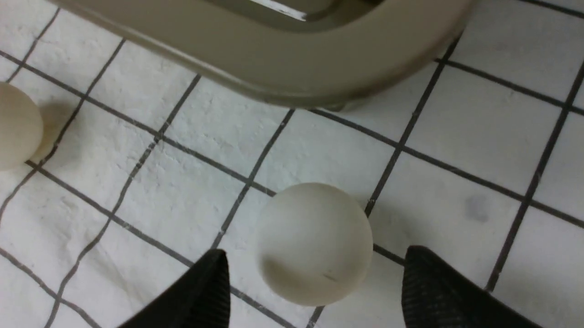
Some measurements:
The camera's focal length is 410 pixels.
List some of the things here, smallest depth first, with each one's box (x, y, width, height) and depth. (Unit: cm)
white ball: [256, 183, 117, 123], 12.3 cm
white ball: [0, 82, 43, 89], 17.7 cm

